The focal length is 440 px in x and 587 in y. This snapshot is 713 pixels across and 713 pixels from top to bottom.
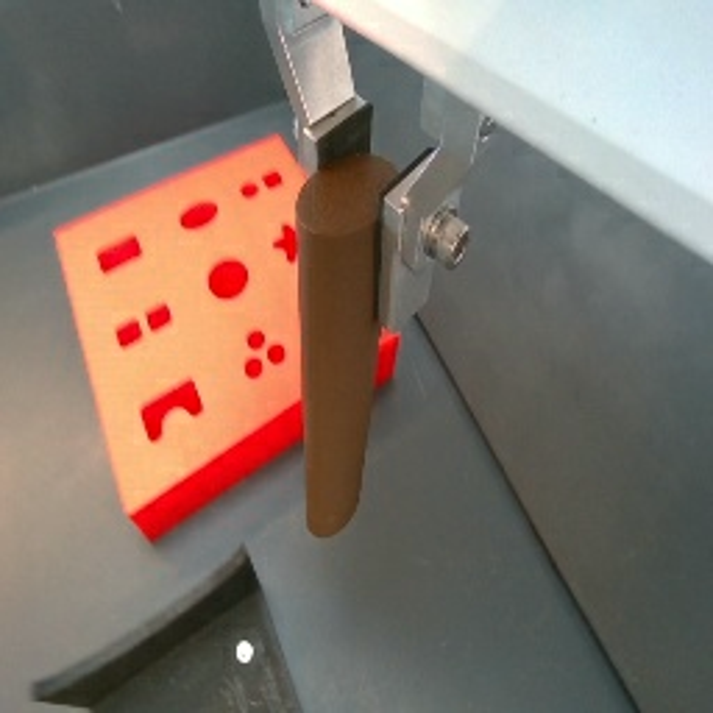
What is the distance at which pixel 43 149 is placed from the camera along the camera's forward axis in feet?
1.538

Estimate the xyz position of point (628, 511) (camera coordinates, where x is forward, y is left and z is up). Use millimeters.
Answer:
(306, -199, -83)

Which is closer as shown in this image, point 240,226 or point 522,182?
point 522,182

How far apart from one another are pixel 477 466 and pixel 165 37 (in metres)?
0.475

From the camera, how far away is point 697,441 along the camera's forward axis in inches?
11.19

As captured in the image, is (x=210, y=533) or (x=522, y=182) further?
(x=522, y=182)

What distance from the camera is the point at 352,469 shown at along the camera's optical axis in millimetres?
190

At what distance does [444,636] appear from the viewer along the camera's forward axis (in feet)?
1.036

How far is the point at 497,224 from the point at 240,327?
9.12 inches

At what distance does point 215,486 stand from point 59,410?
156 mm

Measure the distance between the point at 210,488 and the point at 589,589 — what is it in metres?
0.290

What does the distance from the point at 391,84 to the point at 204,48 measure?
223 mm

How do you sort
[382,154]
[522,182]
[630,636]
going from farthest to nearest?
[382,154]
[522,182]
[630,636]

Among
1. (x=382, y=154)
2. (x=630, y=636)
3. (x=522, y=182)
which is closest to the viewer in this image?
(x=630, y=636)

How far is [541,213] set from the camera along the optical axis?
35.8cm

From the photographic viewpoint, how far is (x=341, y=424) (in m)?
0.168

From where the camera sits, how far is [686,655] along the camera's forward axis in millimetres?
282

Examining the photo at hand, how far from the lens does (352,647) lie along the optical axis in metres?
0.310

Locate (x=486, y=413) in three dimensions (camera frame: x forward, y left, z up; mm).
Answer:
(378, -120, -37)

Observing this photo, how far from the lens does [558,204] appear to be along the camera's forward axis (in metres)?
0.350

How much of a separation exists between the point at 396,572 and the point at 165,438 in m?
0.188

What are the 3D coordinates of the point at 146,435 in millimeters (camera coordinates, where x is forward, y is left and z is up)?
(314, 147, -43)

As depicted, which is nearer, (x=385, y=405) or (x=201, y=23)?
(x=385, y=405)
